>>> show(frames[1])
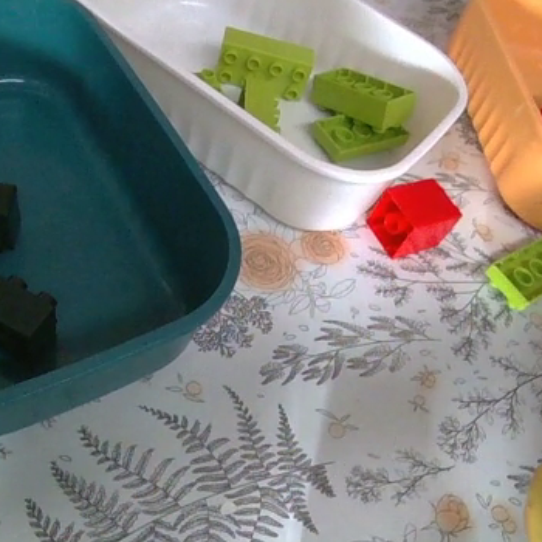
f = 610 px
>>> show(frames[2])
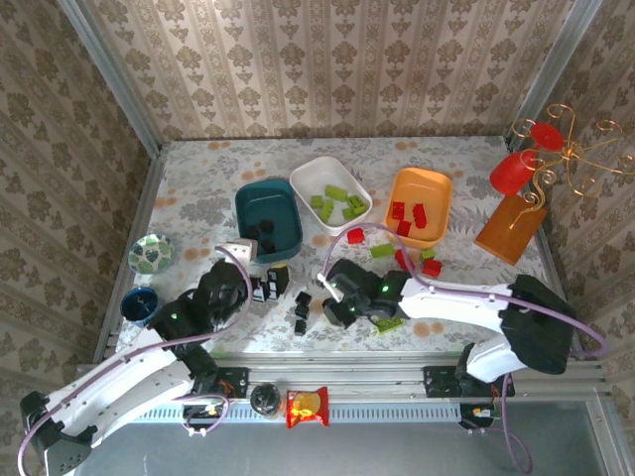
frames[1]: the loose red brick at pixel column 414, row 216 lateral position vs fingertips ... 113 millimeters to the right
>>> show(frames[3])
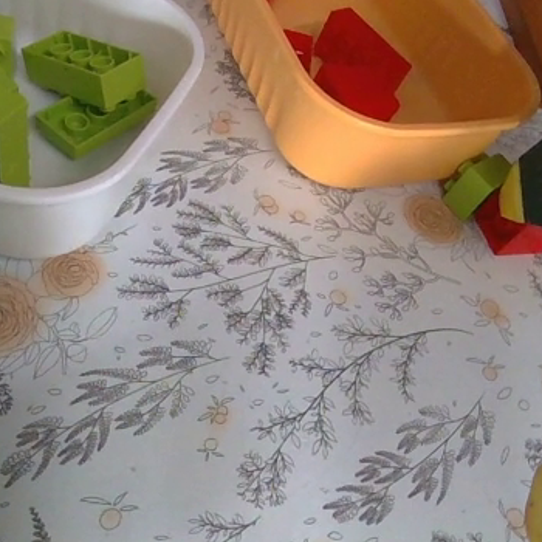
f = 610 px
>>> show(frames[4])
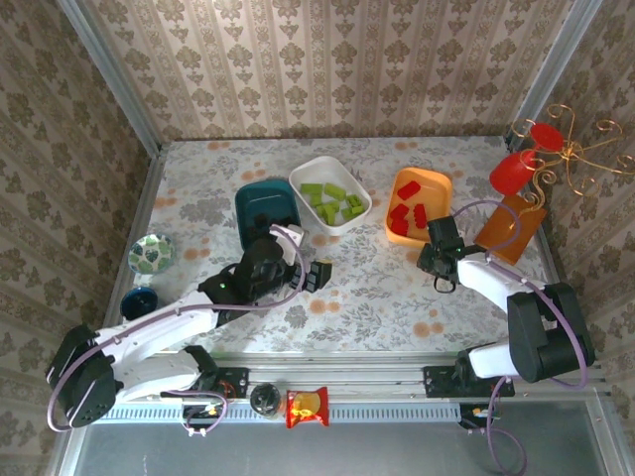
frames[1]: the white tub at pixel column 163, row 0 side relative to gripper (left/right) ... left
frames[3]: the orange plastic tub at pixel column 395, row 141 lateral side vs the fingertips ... right
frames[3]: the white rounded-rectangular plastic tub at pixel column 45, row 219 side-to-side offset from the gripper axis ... 72 millimeters to the left
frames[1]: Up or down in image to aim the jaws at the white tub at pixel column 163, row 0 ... up
